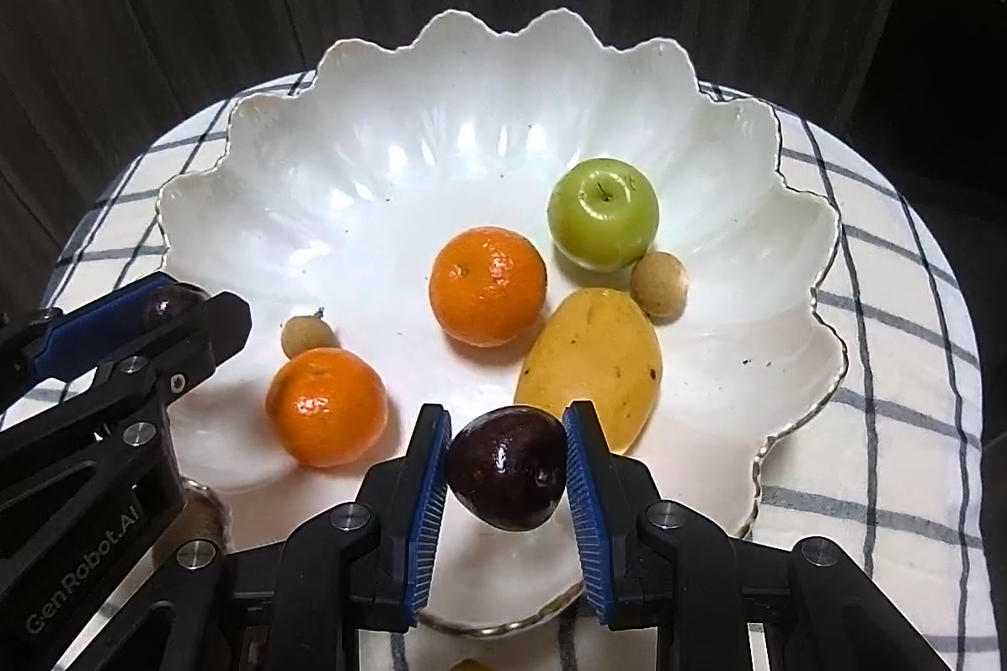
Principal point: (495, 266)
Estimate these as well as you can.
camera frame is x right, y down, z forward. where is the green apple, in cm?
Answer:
(3.9, -3.0, 20.3)
